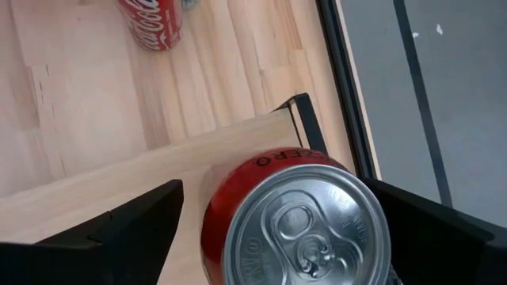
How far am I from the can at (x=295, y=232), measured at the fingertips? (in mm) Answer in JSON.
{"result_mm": 31}

